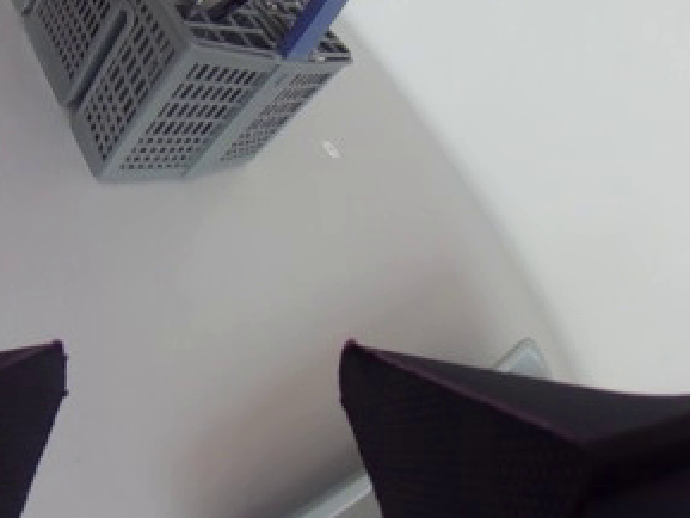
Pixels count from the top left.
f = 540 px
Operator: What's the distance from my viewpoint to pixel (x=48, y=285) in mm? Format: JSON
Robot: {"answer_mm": 247}
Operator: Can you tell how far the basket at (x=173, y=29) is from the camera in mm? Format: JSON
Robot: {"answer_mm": 236}
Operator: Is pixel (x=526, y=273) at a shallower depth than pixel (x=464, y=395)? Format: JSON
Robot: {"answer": false}
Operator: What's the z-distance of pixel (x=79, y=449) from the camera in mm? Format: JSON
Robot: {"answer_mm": 217}
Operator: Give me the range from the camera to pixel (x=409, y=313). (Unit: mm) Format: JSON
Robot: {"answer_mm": 466}
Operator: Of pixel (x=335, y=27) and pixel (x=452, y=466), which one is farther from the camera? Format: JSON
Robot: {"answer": "pixel (x=335, y=27)"}
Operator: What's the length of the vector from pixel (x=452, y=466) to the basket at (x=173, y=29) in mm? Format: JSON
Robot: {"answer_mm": 235}
